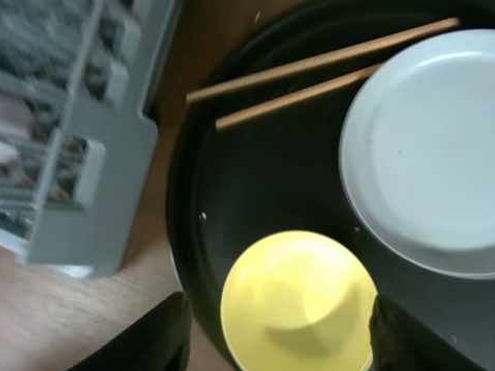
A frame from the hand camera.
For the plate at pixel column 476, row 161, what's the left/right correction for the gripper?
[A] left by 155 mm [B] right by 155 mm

B

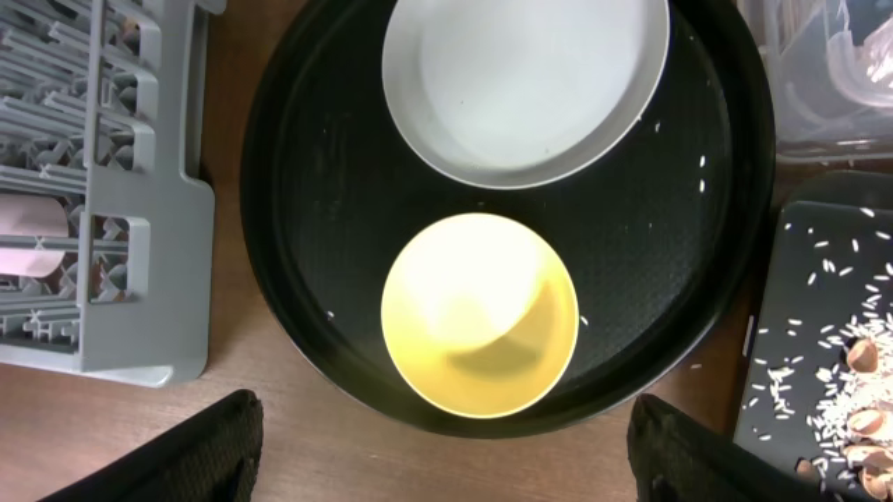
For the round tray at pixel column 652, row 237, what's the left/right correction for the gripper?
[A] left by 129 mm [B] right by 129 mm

B

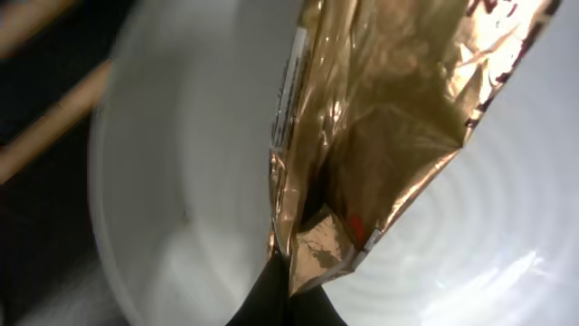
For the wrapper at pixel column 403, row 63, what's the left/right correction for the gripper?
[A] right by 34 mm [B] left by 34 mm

A

